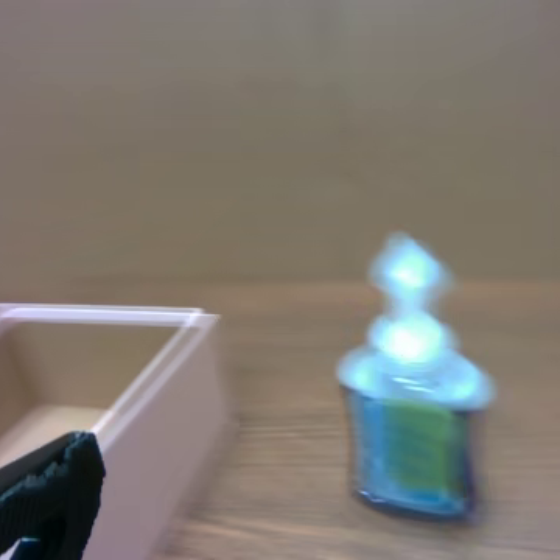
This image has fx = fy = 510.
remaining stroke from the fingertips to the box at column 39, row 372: 288 millimetres.
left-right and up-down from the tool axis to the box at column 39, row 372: Left 258 millimetres and down 184 millimetres.
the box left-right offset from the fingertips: Left 258 millimetres.
